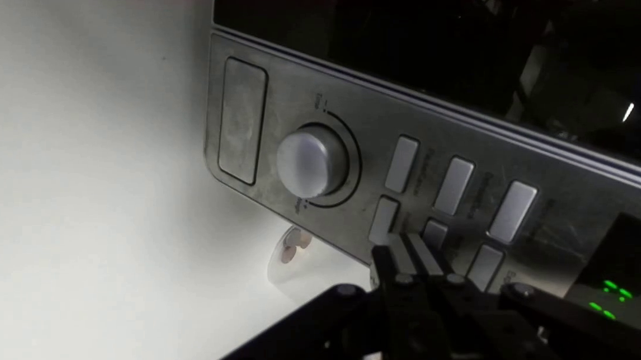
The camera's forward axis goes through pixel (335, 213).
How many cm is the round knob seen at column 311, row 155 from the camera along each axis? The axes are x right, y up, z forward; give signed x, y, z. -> (-1.0, 2.3, 16.8)
